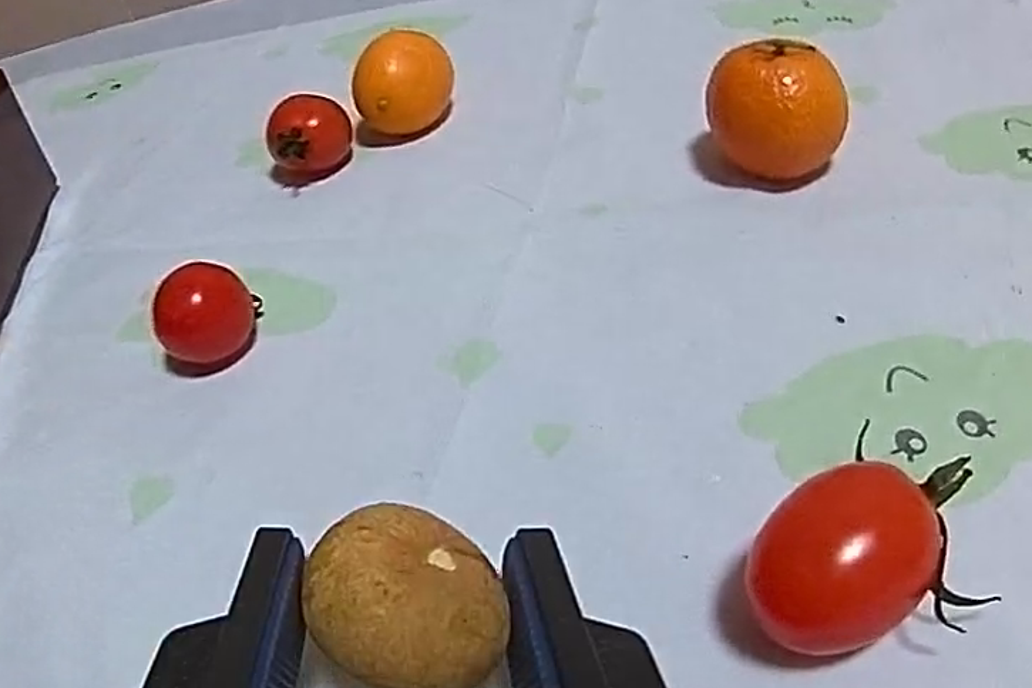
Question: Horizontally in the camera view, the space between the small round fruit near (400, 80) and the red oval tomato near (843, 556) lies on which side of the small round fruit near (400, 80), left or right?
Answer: Right

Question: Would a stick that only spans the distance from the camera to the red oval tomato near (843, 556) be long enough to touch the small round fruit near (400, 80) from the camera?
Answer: No

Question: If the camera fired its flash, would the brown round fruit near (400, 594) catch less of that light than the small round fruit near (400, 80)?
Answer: No

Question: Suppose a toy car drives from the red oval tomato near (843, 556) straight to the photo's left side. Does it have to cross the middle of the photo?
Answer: Yes

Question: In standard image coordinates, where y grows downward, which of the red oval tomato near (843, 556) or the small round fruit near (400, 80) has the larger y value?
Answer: The red oval tomato

